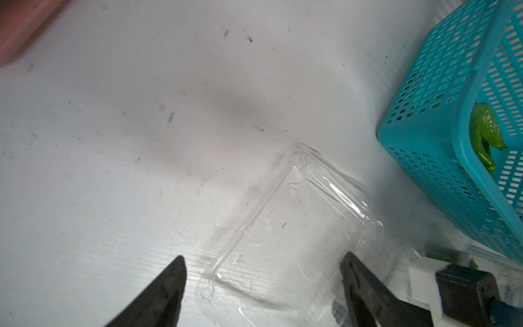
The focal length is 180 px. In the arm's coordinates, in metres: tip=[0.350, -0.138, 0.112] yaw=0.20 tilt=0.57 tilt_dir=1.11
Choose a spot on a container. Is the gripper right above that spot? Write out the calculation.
Container: pixel (271, 282)
Where the gripper would land: (225, 211)
Gap right in the picture: about 0.050 m
Gap up in the picture: about -0.081 m
Picture right, in the arm's axes = (cos(yaw), sin(yaw)) = (cos(0.20), sin(0.20)) = (0.980, 0.199)
Picture up, in the arm's axes = (-sin(yaw), cos(yaw)) = (-0.199, 0.980)
Move = gap right * picture right + gap up * picture up = 0.050 * (0.980, 0.199) + (-0.081) * (-0.199, 0.980) = (0.065, -0.069) m
New position = tip + move = (0.350, -0.138) + (0.065, -0.069) = (0.415, -0.207) m
Length of the move = sqrt(0.065^2 + (-0.069)^2) = 0.095 m
Lined up (within 0.02 m)? 0.095 >= 0.02, so no
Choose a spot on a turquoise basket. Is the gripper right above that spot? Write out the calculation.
Turquoise basket: pixel (434, 141)
Where the gripper would land: (225, 211)
Gap right in the picture: about 0.182 m
Gap up in the picture: about 0.064 m
Picture right, in the arm's axes = (cos(yaw), sin(yaw)) = (cos(0.20), sin(0.20)) = (0.980, 0.199)
Picture up, in the arm's axes = (-sin(yaw), cos(yaw)) = (-0.199, 0.980)
Move = gap right * picture right + gap up * picture up = 0.182 * (0.980, 0.199) + 0.064 * (-0.199, 0.980) = (0.166, 0.099) m
New position = tip + move = (0.350, -0.138) + (0.166, 0.099) = (0.516, -0.039) m
Length of the move = sqrt(0.166^2 + 0.099^2) = 0.193 m
Lined up (within 0.02 m)? 0.193 >= 0.02, so no
